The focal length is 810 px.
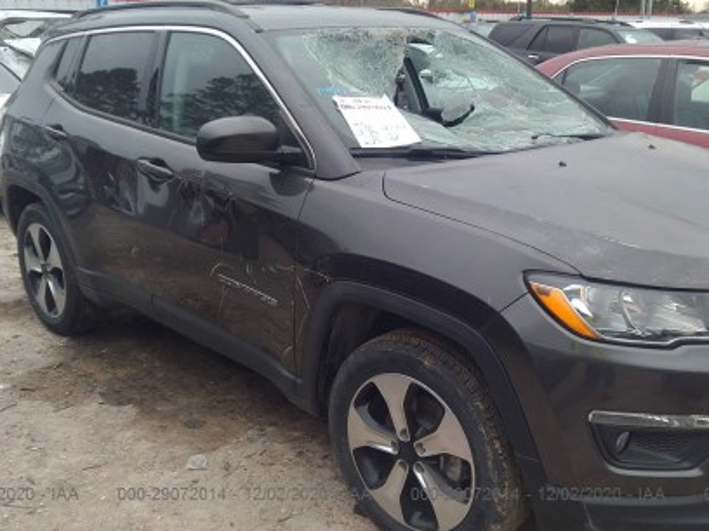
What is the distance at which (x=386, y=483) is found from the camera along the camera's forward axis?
8.98ft

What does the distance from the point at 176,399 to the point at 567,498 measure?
225 cm

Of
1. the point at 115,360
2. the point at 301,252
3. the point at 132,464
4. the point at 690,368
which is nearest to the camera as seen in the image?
the point at 690,368

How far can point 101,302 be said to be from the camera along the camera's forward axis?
4165 mm

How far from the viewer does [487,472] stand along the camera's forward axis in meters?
2.37

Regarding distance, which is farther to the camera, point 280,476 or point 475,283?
point 280,476

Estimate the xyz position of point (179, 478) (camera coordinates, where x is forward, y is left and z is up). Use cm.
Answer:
(325, 70, -85)

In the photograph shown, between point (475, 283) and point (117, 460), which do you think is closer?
point (475, 283)

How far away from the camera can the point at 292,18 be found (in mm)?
3416

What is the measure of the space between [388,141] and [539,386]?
45.1 inches

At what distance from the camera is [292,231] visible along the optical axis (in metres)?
2.84

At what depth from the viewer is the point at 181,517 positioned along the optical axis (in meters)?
3.00

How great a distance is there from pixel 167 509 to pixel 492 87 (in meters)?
2.21

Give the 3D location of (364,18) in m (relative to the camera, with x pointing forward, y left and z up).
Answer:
(3.63, -0.05, 1.10)

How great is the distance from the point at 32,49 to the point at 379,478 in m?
11.2

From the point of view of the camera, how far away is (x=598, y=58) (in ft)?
19.2

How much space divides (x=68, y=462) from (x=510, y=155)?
219cm

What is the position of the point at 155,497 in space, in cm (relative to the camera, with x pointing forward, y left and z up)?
(314, 76, -89)

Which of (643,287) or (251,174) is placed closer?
(643,287)

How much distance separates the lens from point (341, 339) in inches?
112

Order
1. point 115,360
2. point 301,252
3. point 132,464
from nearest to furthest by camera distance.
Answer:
1. point 301,252
2. point 132,464
3. point 115,360

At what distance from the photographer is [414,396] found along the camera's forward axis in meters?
2.59

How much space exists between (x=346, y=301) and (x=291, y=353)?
410 mm
